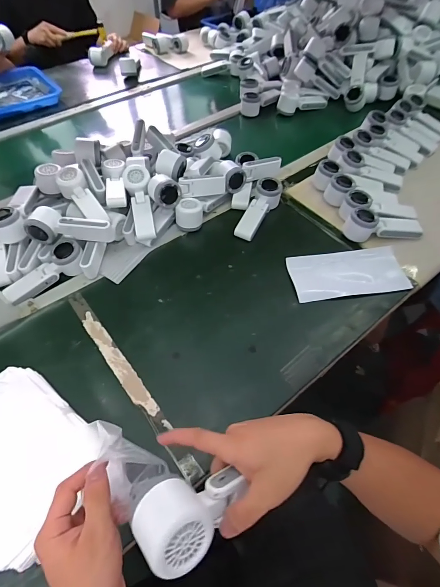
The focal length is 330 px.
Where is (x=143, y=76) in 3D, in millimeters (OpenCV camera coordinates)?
(-301, -859, 1290)

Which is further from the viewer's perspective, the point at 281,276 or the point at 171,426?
the point at 281,276

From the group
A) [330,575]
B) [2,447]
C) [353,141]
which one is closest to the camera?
[2,447]

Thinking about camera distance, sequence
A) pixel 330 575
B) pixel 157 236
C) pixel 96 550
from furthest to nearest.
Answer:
pixel 157 236 → pixel 330 575 → pixel 96 550

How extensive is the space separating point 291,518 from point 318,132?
1160 mm

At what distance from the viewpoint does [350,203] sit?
2.302 feet

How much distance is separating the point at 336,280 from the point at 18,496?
0.608m

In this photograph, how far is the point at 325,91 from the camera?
1059 millimetres

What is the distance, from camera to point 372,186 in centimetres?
76.3

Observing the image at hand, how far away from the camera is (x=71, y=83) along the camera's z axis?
1287mm

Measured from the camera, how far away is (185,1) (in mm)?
1537

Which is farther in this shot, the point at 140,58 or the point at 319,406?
the point at 140,58

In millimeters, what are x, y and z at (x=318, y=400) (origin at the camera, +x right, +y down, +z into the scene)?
(215, 233, 712)

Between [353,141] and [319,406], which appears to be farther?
[353,141]

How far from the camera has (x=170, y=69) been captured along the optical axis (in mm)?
1349

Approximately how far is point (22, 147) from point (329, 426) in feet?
5.385

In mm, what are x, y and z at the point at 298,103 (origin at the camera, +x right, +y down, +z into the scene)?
(240, -579, 994)

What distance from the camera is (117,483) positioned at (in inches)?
13.41

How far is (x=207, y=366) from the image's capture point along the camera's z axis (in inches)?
21.38

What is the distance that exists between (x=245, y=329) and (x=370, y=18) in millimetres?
1092

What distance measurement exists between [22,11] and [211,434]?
189.7 cm

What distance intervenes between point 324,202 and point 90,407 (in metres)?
0.650

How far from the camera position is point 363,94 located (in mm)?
979
